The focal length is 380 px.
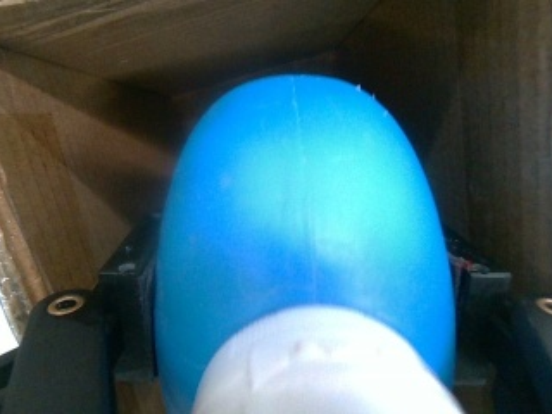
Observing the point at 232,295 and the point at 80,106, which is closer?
the point at 232,295

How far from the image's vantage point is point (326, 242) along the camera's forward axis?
66 mm

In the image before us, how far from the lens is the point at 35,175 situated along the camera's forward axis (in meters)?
0.077

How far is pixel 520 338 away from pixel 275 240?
44mm

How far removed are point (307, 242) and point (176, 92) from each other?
0.146 m

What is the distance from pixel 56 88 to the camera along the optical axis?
0.294ft

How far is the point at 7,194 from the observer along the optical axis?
6.8cm

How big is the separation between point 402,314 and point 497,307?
23 millimetres

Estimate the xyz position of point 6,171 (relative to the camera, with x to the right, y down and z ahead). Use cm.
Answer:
(-5.2, -0.7, 6.9)

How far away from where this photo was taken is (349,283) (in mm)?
65

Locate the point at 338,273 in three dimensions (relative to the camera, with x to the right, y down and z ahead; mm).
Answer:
(11, 11, 65)

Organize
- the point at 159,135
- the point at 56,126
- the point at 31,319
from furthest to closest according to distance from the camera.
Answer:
the point at 159,135 > the point at 56,126 > the point at 31,319

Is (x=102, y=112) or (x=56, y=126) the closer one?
(x=56, y=126)

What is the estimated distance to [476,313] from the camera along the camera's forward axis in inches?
3.01

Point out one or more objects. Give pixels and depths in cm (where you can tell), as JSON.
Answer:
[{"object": "blue bottle", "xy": [306, 232], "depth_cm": 6.6}, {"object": "white cap", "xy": [323, 366]}]

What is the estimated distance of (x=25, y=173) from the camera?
0.243 ft

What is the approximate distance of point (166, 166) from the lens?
168mm

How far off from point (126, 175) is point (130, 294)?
69 mm
